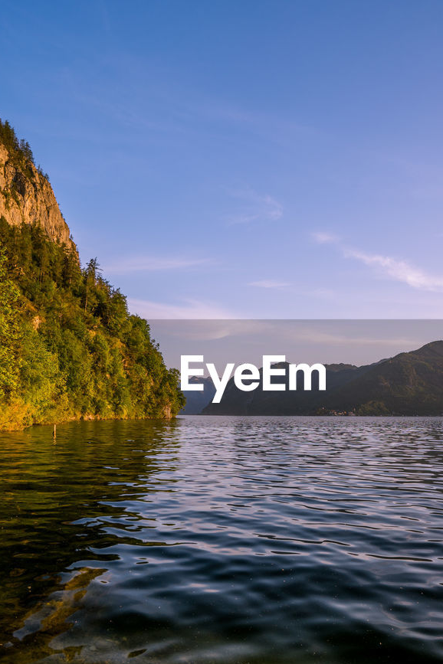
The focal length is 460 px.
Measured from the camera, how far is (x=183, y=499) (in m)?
15.9

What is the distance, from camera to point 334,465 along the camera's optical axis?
26.1m

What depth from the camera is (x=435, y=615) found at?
660 centimetres

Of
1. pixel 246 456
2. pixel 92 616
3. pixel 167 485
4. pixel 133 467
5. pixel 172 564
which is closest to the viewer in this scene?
pixel 92 616

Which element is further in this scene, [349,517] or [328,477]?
[328,477]

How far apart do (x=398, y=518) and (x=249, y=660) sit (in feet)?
30.5

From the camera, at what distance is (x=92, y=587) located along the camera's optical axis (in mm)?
7613

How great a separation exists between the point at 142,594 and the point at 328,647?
3.23 metres

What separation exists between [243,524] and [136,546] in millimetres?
3478

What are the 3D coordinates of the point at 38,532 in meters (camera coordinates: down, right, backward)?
(5.00, -4.49, -11.13)

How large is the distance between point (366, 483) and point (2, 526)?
14.4 metres

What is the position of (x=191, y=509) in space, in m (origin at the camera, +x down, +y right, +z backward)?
(5.77, -0.93, -14.32)

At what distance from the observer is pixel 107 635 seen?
582 cm

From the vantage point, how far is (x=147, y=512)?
13712 mm

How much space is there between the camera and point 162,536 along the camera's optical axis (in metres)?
11.1

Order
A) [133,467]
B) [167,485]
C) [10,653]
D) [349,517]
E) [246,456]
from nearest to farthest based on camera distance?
1. [10,653]
2. [349,517]
3. [167,485]
4. [133,467]
5. [246,456]

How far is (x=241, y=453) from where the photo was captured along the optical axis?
34682 mm

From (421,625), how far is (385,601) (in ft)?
3.05

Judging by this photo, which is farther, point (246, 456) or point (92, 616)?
point (246, 456)

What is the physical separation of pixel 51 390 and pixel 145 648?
62244 mm

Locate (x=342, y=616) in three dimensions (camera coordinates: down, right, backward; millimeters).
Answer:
(4360, 1835, -6539)

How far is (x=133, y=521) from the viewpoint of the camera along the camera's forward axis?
12.6 meters

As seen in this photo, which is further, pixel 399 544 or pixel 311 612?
pixel 399 544
